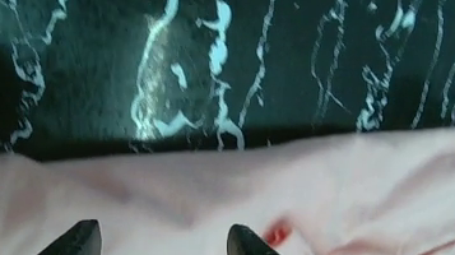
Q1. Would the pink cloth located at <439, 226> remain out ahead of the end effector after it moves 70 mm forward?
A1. Yep

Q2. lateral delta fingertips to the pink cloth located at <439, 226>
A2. 203 mm to the right

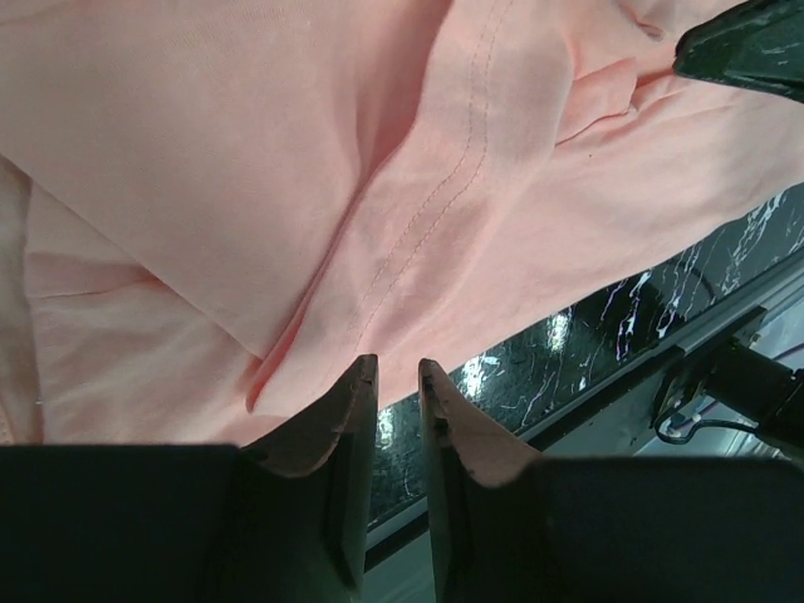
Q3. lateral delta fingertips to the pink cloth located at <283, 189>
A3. 33 mm to the left

